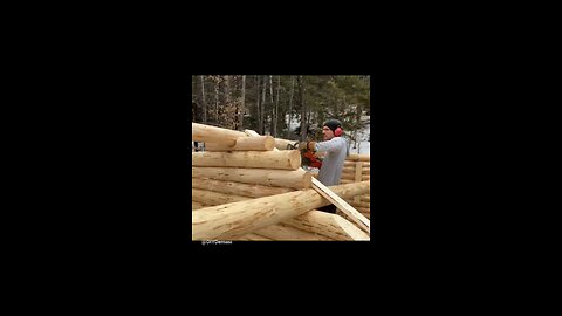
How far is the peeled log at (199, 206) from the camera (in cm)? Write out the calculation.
Edges: (191, 205), (205, 205)
True size ≈ 28.6 cm
Size in pixels = 205 - 191 = 14 px
Focal length ≈ 280 px
Distance = focal length * true size / size in pixels = 280 * 28.6 / 14 = 572.0 cm
